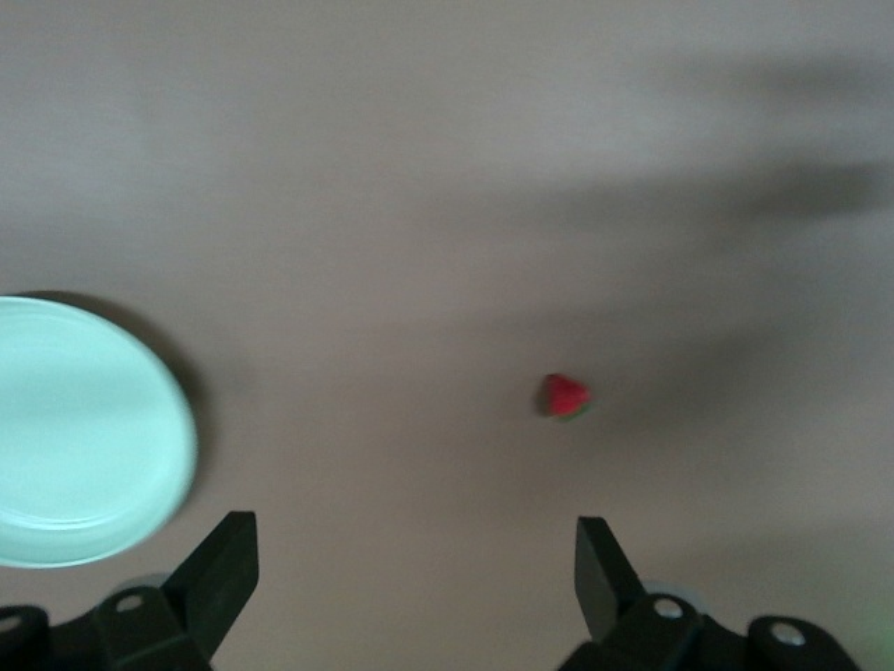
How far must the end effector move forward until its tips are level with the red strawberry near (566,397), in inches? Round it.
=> roughly 10 in
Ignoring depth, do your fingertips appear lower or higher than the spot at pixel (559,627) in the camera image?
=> higher
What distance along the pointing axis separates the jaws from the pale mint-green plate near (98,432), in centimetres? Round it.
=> roughly 22 cm
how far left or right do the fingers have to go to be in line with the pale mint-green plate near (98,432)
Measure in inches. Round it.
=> 9 in left
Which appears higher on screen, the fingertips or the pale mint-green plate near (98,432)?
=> the pale mint-green plate near (98,432)
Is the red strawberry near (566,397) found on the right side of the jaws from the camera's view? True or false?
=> true
